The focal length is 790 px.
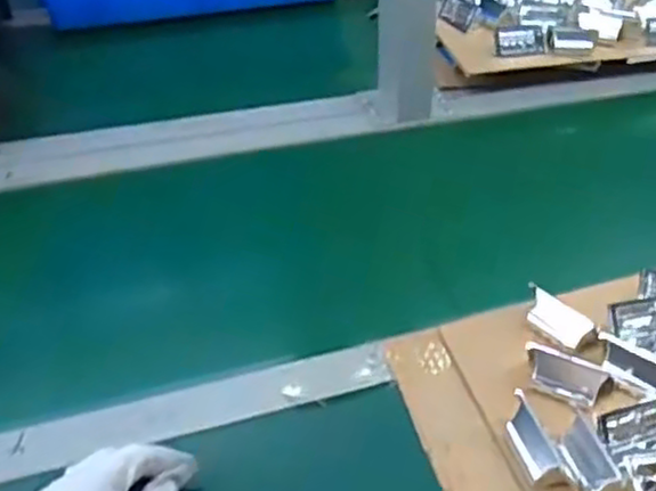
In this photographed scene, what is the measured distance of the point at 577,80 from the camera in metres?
0.926

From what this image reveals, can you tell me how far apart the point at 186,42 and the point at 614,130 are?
2.000 feet

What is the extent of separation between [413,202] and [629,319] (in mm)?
338

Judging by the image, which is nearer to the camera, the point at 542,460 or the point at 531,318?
the point at 542,460

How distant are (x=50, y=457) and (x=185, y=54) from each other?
70.7 cm

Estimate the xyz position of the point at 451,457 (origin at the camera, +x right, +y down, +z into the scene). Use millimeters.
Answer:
(85, 142, 536)

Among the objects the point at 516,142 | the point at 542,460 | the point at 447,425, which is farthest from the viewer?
the point at 516,142

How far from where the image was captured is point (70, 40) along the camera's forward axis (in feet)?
3.553

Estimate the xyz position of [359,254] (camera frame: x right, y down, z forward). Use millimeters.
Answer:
(41, 10, 935)

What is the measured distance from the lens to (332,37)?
116.5 cm

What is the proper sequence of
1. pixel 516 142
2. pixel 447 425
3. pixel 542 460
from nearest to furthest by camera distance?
pixel 542 460
pixel 447 425
pixel 516 142

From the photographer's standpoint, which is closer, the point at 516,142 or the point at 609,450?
the point at 609,450

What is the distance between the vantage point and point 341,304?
38.28 inches

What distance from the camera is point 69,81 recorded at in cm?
109.3

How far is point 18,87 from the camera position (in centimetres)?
106.0

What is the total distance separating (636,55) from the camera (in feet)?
3.019

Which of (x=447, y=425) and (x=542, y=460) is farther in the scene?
(x=447, y=425)

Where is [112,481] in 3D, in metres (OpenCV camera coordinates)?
(-0.116, 0.129, 0.473)

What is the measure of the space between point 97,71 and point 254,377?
2.124ft

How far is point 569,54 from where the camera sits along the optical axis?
2.901ft

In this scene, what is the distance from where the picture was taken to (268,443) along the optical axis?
1.825 feet

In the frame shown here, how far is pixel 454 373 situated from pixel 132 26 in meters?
0.752

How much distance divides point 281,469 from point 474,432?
0.432ft
